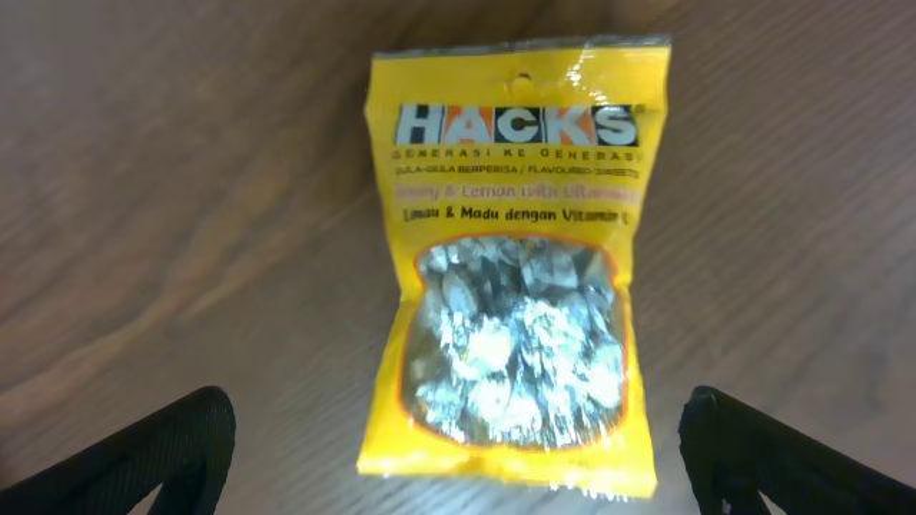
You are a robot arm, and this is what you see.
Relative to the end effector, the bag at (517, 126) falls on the right.
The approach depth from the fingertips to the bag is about 9.7 cm.
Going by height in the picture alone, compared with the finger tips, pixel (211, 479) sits lower.
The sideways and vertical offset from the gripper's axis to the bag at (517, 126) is 2.2 cm right and 4.4 cm up.
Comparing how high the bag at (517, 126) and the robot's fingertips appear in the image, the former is higher.
